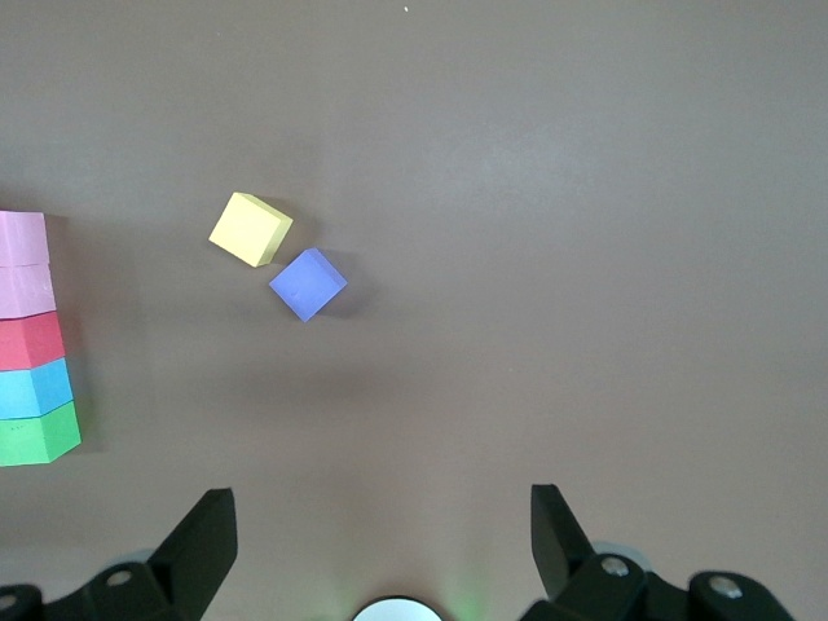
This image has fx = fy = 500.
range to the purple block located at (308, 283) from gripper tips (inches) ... 17.0
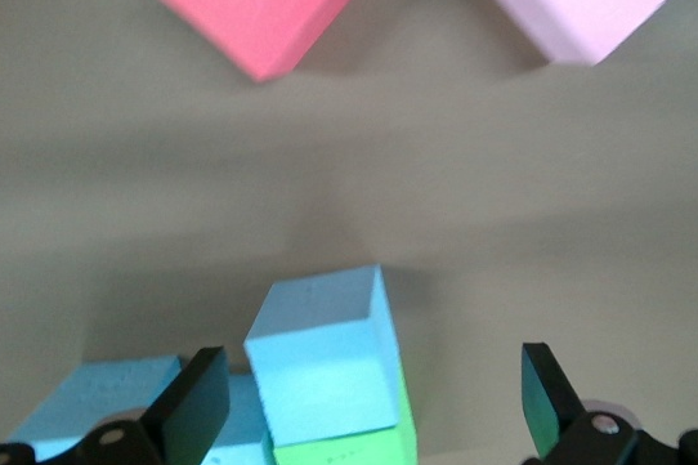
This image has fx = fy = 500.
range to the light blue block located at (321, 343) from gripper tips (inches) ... 2.8
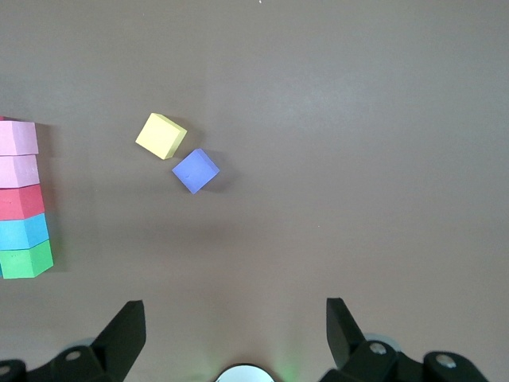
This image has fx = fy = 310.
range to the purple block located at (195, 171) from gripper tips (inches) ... 16.9
